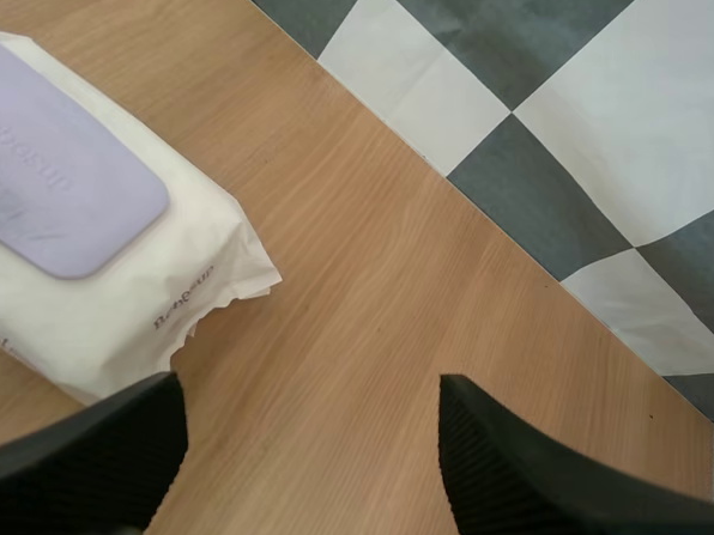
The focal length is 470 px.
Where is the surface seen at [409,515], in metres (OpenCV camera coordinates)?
(0.033, 0.158, 0.293)

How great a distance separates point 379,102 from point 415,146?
5.1 cm

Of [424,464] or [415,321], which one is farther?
[415,321]

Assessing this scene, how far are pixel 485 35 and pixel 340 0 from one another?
0.398ft

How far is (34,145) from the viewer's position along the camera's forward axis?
19.8 centimetres

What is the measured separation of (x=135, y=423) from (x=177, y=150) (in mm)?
257

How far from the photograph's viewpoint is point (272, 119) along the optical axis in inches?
14.16

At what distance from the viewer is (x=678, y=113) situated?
0.322m

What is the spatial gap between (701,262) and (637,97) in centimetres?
14.7

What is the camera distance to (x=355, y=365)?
31.5 cm

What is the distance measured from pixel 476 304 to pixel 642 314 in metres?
0.176

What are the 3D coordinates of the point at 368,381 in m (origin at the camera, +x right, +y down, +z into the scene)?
(0.008, 0.077, 0.315)

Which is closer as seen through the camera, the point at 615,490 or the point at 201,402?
the point at 615,490

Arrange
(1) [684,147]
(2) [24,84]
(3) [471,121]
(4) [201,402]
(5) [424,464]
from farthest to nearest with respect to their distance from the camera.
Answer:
(3) [471,121] > (1) [684,147] > (5) [424,464] > (4) [201,402] > (2) [24,84]

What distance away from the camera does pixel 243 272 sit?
0.260 meters

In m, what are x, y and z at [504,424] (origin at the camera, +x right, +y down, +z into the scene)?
(0.027, 0.029, 0.085)

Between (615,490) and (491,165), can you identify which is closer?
(615,490)

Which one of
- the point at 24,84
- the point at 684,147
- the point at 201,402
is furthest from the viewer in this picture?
the point at 684,147

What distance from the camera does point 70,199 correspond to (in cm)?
19.8

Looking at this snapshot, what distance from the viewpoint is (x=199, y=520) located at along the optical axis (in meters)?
0.240

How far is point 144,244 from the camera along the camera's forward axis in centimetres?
21.3

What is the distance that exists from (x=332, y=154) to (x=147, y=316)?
0.213 metres

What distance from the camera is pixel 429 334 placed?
1.161ft
